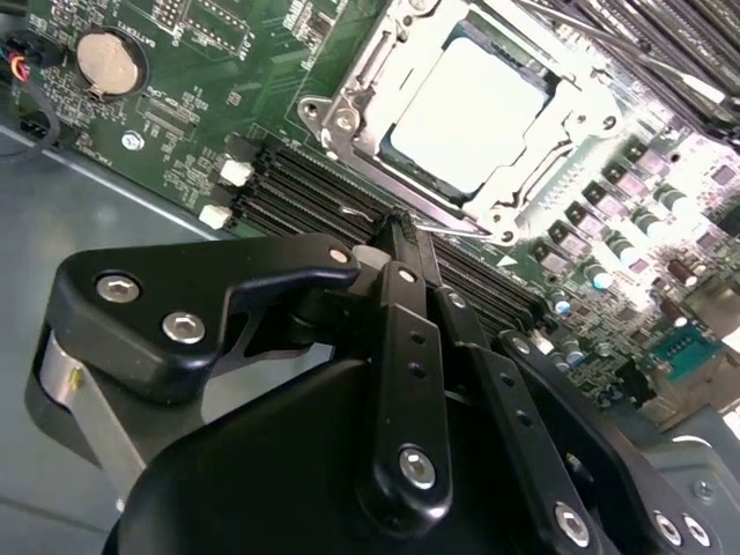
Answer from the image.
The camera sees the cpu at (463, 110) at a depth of 160 mm.
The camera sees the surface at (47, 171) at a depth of 173 mm.
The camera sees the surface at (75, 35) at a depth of 157 mm.
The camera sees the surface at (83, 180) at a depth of 176 mm.
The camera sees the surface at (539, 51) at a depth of 154 mm.
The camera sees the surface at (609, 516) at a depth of 85 mm.
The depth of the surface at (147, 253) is 85 mm.
